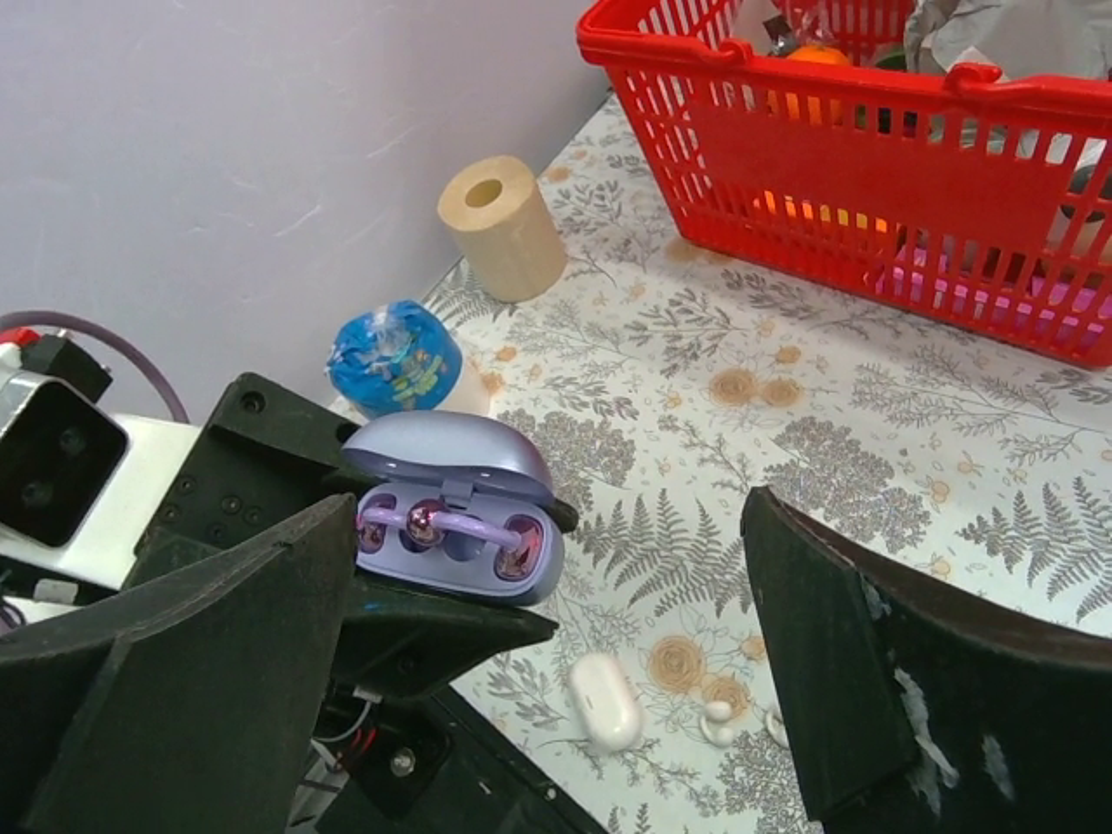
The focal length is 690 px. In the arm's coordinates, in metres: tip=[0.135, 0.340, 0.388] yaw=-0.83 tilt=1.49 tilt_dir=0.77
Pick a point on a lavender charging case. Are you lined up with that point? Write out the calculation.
Lavender charging case: pixel (469, 461)
Spot straight below the gripper: (757, 767)
Error right in the image ≈ -0.025 m
Error up in the image ≈ 0.023 m
Image right, in the arm's axes = (cos(yaw), sin(yaw)) = (cos(-0.83), sin(-0.83)) = (0.675, -0.738)
Image up, in the arm's axes = (-sin(yaw), cos(yaw)) = (0.738, 0.675)
Move = error right × image right + error up × image up = -0.025 × (0.675, -0.738) + 0.023 × (0.738, 0.675) = (0.000, 0.034) m
Goal = tip + move = (0.135, 0.340) + (0.000, 0.034) = (0.135, 0.374) m
Distance to move = √(0.000² + 0.034²) = 0.034 m
Lined up (within 0.02 m)? 0.034 ≥ 0.02, so no
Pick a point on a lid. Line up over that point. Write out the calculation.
Lid: pixel (419, 447)
Spot straight below the gripper: (757, 767)
Error right in the image ≈ -0.039 m
Error up in the image ≈ 0.029 m
Image right, in the arm's axes = (cos(yaw), sin(yaw)) = (cos(-0.83), sin(-0.83)) = (0.675, -0.738)
Image up, in the arm's axes = (-sin(yaw), cos(yaw)) = (0.738, 0.675)
Move = error right × image right + error up × image up = -0.039 × (0.675, -0.738) + 0.029 × (0.738, 0.675) = (-0.005, 0.048) m
Goal = tip + move = (0.135, 0.340) + (-0.005, 0.048) = (0.130, 0.388) m
Distance to move = √((-0.005)² + 0.048²) = 0.048 m
Lined up before the move (within 0.02 m)? 0.048 ≥ 0.02, so no
